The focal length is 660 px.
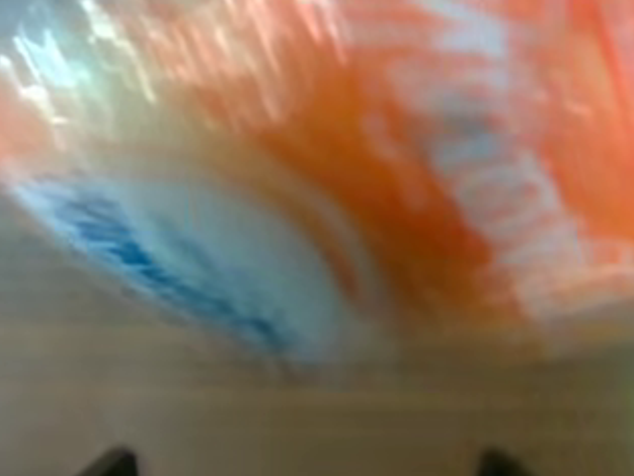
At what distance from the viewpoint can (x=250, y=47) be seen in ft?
0.24

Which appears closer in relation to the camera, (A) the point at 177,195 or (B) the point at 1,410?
(A) the point at 177,195

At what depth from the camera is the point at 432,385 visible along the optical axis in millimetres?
125

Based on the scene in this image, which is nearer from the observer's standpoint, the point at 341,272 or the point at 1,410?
the point at 341,272

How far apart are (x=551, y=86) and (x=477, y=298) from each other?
0.131ft

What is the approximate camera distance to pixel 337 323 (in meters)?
0.11

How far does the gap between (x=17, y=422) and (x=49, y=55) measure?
10.8 cm

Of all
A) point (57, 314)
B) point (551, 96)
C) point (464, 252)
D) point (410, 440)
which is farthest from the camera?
point (410, 440)

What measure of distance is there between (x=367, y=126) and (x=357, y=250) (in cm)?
2.3

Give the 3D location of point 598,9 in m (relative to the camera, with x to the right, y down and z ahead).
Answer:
(0.029, -0.023, 0.067)

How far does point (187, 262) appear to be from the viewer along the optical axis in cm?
10.2

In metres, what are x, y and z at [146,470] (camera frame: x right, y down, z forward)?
(-0.044, 0.060, 0.167)

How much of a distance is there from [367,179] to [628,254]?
0.04 metres

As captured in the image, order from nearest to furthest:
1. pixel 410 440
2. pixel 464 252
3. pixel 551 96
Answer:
pixel 551 96 → pixel 464 252 → pixel 410 440

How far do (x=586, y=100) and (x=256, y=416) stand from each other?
3.74 inches

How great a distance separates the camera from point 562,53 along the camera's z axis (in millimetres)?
71

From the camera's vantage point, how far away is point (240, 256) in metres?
0.10

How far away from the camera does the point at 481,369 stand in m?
0.12

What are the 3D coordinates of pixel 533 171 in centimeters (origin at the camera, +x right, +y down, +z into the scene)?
(2.7, -0.8, 8.3)

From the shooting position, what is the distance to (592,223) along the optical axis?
0.09 meters

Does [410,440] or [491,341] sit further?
[410,440]

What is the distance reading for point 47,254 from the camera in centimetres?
10.4

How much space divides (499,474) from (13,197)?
0.08 metres
